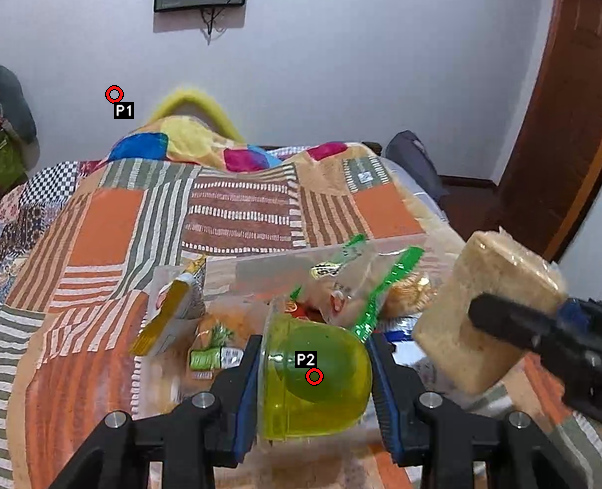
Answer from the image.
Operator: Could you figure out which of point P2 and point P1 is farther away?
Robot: point P1
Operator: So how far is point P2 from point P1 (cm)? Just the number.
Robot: 155.4
